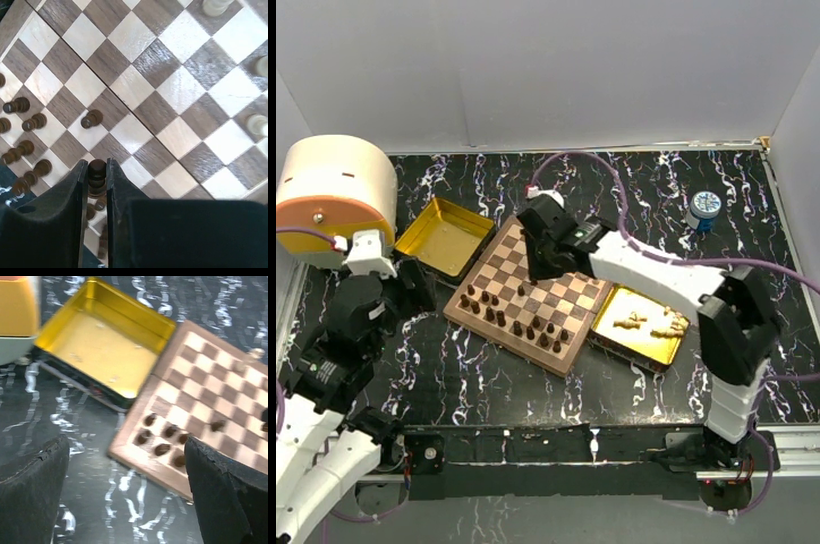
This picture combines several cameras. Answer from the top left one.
- In three-dimensional space, how far apart are the dark chessmen near x=16, y=105 and the surface at x=116, y=109? (Unit: millimeters)
- They're about 91 mm apart.
- What's the 3D distance the board near x=118, y=83 to the surface at x=29, y=172? (Unit: millimeters)
- Just about 115 mm.
- From this vantage point, how far off is the dark chessmen near x=16, y=105? (Unit: millimeters)
- 213 mm from the camera.
- If you stretched a string from the surface at x=129, y=126 straight to the surface at x=152, y=40, how long would it be? (Unit: millimeters)
- The distance is about 77 mm.
